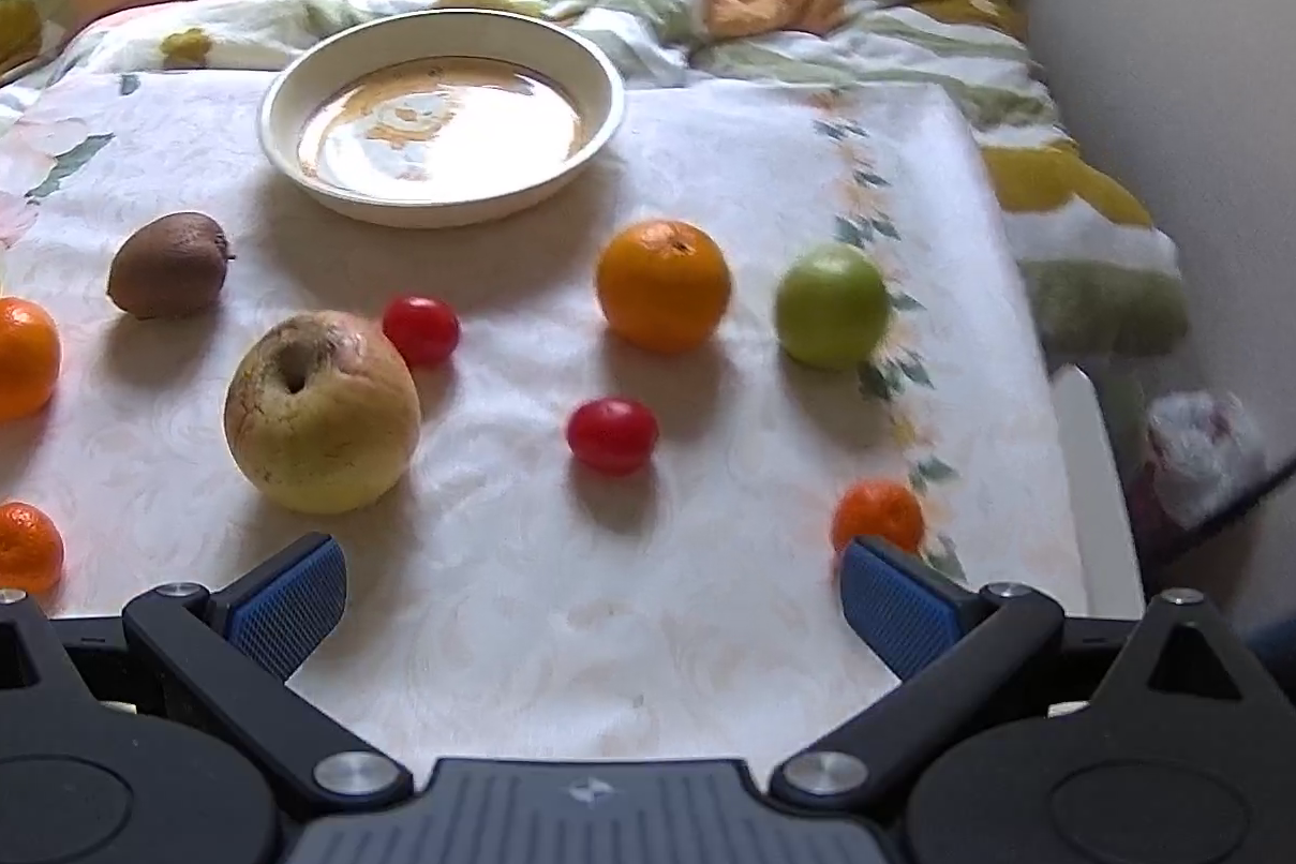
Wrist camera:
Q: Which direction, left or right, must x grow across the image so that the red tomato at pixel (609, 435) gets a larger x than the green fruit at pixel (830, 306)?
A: left
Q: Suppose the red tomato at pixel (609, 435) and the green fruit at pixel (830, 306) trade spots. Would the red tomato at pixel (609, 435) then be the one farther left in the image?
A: no
